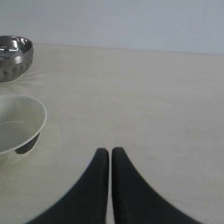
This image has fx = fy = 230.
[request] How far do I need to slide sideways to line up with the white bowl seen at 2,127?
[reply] 0.178 meters to the left
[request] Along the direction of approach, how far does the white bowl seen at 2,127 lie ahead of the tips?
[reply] About 0.244 meters
